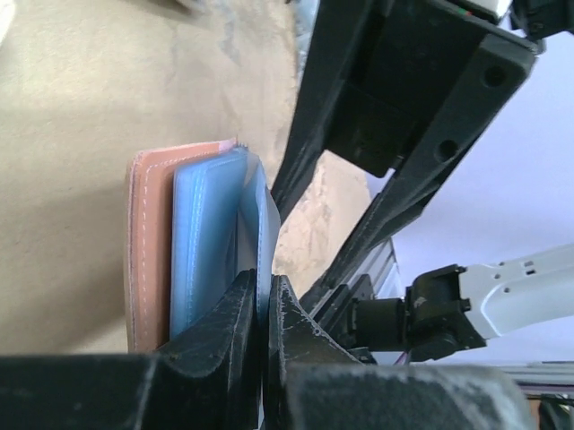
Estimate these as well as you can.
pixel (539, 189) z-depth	62 cm
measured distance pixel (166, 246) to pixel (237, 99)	27 cm
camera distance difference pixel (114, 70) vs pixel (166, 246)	13 cm
